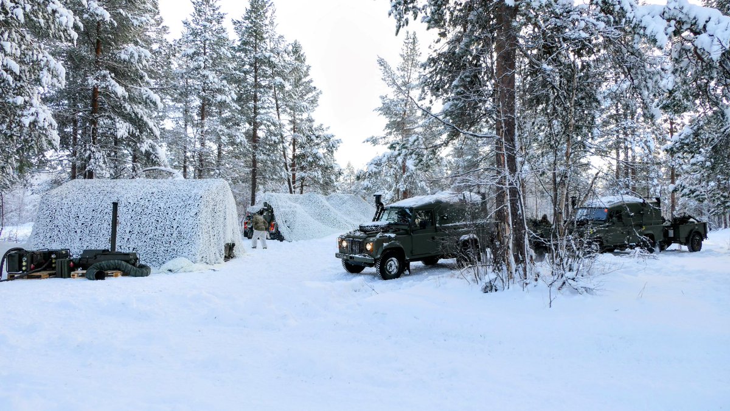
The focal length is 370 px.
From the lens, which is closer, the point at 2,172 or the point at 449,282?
the point at 449,282

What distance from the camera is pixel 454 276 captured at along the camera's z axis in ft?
26.0

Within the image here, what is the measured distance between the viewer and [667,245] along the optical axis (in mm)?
13984

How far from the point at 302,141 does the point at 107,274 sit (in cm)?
1968

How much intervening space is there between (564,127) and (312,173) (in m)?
24.5

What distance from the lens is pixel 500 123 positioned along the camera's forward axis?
23.4 feet

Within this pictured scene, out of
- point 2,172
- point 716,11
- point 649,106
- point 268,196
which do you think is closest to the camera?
point 716,11

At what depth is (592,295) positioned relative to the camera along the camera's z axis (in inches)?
233

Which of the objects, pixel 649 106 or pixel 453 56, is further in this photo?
pixel 453 56

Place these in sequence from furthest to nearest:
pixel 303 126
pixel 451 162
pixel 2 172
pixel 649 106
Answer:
pixel 451 162, pixel 303 126, pixel 2 172, pixel 649 106

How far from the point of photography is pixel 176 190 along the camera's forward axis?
11.5 metres

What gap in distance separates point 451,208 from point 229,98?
15939 millimetres

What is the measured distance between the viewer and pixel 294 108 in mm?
27453

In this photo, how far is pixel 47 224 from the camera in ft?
35.9

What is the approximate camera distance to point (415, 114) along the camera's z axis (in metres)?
26.4

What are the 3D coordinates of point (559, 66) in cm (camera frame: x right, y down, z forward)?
(326, -232, 627)

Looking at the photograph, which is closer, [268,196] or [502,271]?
[502,271]

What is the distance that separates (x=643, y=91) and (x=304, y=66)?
28480 millimetres

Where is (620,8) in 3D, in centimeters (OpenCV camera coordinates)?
(430, -330, 629)

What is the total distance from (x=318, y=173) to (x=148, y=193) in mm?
18318

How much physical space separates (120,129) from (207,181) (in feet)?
16.8

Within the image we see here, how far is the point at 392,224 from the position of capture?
10.2m

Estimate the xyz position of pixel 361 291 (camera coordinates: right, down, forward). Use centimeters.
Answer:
(-7, 175, 763)
